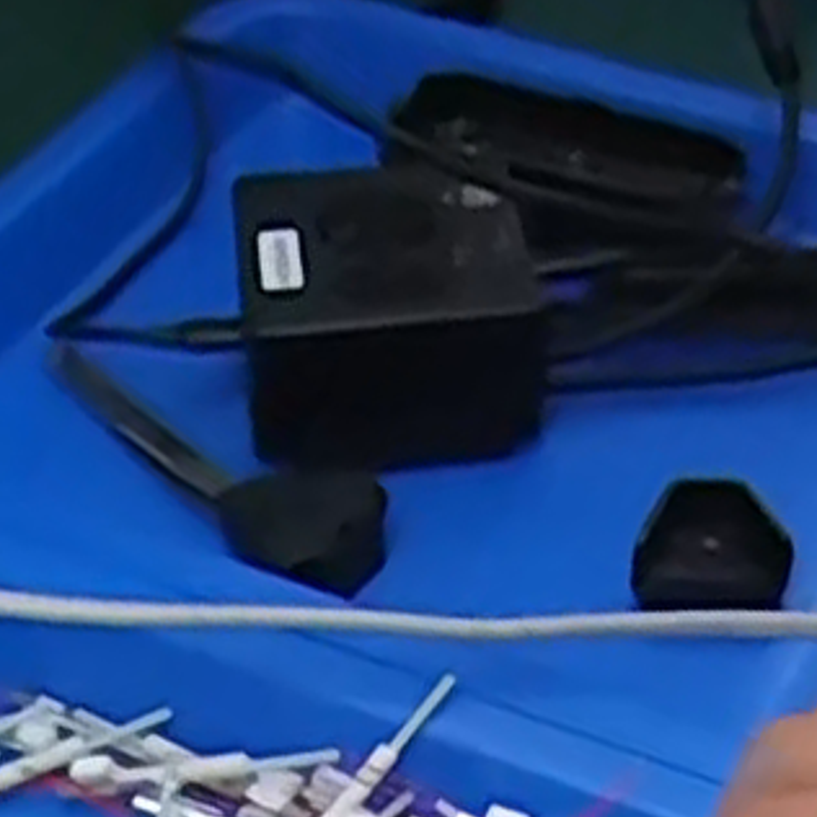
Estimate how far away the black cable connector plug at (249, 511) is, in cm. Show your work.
Opposite edges: (56, 376), (386, 526)
Physical size ≈ 9.4 cm
Size in pixels = √((386 - 56)² + (526 - 376)²) = 362 px
Focal length ≈ 1730 px
Depth = focal length · physical size / size in pixels = 1730 · 9.4 / 362 = 44.9 cm
